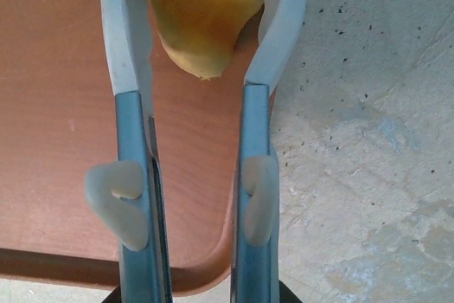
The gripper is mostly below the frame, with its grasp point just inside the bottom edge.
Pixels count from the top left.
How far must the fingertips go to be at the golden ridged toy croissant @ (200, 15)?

Roughly 95 mm.

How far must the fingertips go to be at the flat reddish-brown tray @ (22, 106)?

Roughly 118 mm.

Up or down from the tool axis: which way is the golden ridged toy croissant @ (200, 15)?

Up.

